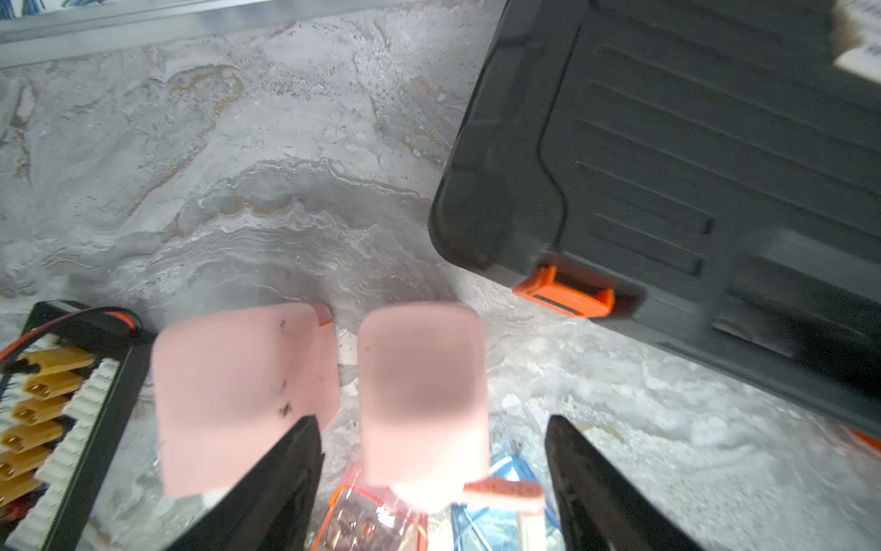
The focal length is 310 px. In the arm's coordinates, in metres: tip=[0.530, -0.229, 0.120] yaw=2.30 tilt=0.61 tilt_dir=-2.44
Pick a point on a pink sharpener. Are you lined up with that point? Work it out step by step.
Pink sharpener: at (419, 362)
Spot straight below the gripper: (433, 407)
Error right in the picture ≈ -0.005 m
Error up in the picture ≈ 0.017 m
Picture right, in the arm's axes = (cos(yaw), sin(yaw)) = (cos(2.30), sin(2.30)) = (-0.666, 0.746)
Picture up, in the arm's axes = (-sin(yaw), cos(yaw)) = (-0.746, -0.666)
Move = error right × picture right + error up × picture up = -0.005 × (-0.666, 0.746) + 0.017 × (-0.746, -0.666) = (-0.009, -0.015) m
New position = tip + move = (0.530, -0.229) + (-0.009, -0.015) = (0.521, -0.244) m
Length of the move = √((-0.009)² + (-0.015)²) = 0.017 m
Lined up (within 0.02 m)? 0.017 < 0.02, so yes
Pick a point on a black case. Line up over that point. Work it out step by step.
Black case: at (690, 166)
Spot straight below the gripper: (433, 407)
Error right in the picture ≈ 0.108 m
Error up in the picture ≈ 0.091 m
Picture right, in the arm's axes = (cos(yaw), sin(yaw)) = (cos(2.30), sin(2.30)) = (-0.666, 0.746)
Picture up, in the arm's axes = (-sin(yaw), cos(yaw)) = (-0.746, -0.666)
Move = error right × picture right + error up × picture up = 0.108 × (-0.666, 0.746) + 0.091 × (-0.746, -0.666) = (-0.140, 0.020) m
New position = tip + move = (0.530, -0.229) + (-0.140, 0.020) = (0.390, -0.209) m
Length of the move = √((-0.140)² + 0.020²) = 0.141 m
Lined up already (within 0.02 m)? 0.141 ≥ 0.02, so no
